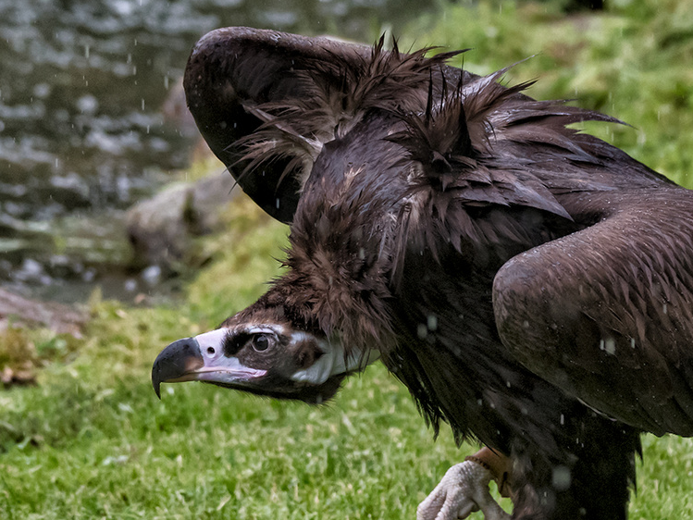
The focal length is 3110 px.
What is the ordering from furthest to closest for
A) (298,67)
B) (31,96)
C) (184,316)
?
(31,96)
(184,316)
(298,67)

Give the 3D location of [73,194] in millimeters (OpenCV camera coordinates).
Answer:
(-1894, -453, 21559)

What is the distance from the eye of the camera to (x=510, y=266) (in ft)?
26.1

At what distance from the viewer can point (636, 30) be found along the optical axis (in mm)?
21876

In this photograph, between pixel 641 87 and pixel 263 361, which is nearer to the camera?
pixel 263 361

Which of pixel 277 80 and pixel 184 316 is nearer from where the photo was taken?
pixel 277 80

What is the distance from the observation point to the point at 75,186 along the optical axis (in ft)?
71.5

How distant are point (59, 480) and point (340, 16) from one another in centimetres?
1509

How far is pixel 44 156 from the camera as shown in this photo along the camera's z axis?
881 inches

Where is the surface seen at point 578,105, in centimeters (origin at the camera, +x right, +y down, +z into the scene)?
(149, -100, 2007)

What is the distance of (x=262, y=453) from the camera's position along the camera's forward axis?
1263cm

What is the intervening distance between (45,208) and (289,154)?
1152 centimetres

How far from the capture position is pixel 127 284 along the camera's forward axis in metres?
19.3

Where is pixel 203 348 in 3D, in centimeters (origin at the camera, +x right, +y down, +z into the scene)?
(-39, 24, 849)

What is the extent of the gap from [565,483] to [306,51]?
1791 millimetres

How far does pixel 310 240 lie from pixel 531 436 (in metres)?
0.84

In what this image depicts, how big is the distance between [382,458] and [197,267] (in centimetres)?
669

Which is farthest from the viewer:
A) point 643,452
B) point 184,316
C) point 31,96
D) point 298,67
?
point 31,96

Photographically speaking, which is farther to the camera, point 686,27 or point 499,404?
point 686,27

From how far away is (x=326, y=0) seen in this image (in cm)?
2786

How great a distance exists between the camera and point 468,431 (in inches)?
361

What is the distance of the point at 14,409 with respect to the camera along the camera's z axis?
13.7 m

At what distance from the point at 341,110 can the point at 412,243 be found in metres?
1.18
